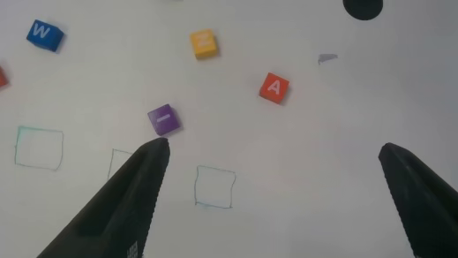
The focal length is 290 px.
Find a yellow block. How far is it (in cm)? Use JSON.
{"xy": [204, 43], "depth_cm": 37.2}
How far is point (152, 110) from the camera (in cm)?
37.5
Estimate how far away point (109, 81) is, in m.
0.376
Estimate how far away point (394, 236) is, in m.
0.373
